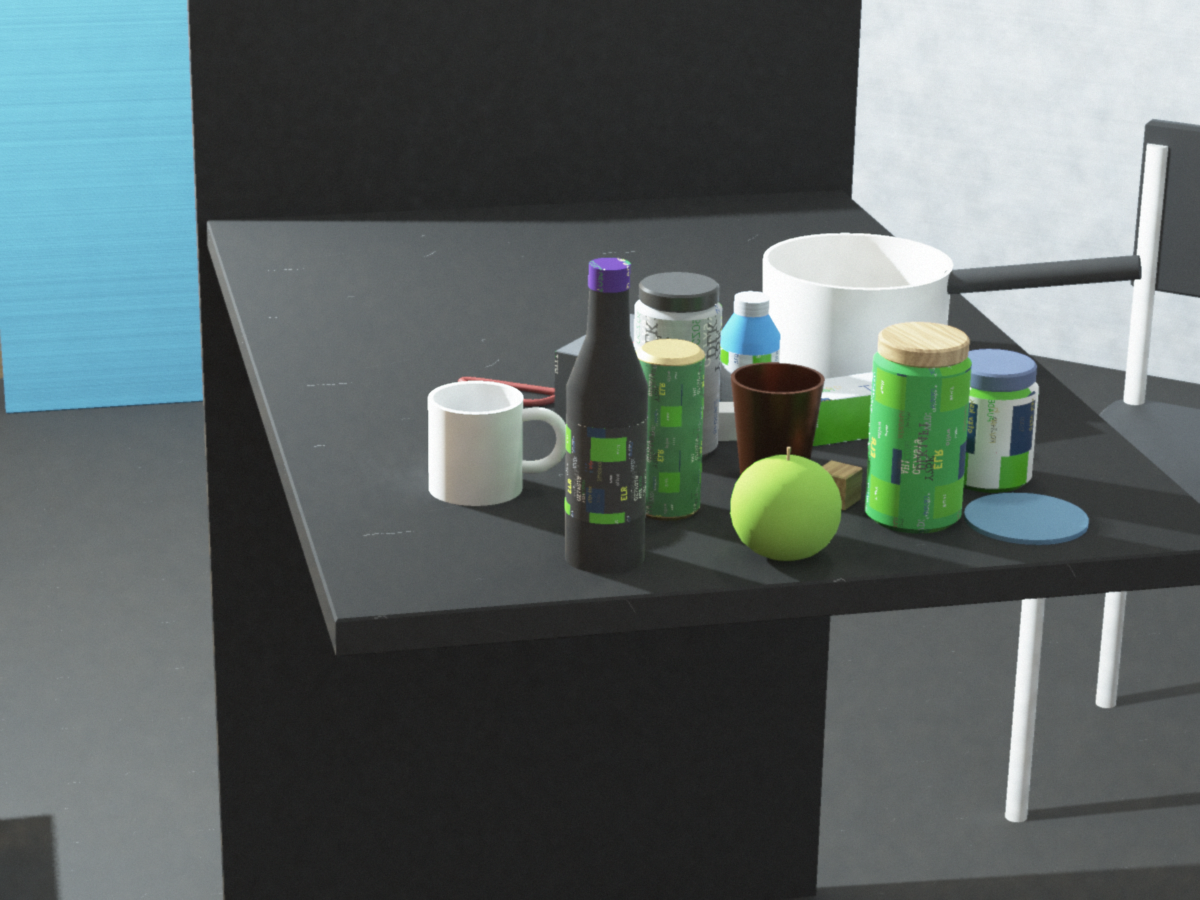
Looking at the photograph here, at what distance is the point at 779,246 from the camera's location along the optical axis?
8.053 ft

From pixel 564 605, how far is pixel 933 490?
0.31 m

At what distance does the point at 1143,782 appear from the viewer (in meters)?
3.60

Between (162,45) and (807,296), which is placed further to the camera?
(162,45)

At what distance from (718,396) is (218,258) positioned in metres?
0.72

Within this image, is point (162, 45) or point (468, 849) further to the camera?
point (162, 45)

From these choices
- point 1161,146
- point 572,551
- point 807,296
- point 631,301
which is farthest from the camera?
point 1161,146

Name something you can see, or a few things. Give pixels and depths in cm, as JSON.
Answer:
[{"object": "bottle", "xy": [606, 433], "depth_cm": 194.7}, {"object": "cup", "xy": [775, 410], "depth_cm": 210.5}]

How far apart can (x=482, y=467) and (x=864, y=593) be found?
320 mm

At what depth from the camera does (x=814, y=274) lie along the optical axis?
249.5cm

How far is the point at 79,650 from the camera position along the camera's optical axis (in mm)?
3933

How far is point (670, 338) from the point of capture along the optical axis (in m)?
2.16

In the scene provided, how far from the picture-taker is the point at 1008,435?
2126 mm

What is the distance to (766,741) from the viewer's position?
3.22 metres

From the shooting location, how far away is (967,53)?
5112mm

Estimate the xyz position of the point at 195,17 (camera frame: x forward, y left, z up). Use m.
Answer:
(2.755, 0.416, 0.445)

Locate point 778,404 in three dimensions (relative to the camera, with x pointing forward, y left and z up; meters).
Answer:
(2.102, -0.140, 0.036)

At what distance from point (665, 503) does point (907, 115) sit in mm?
3257
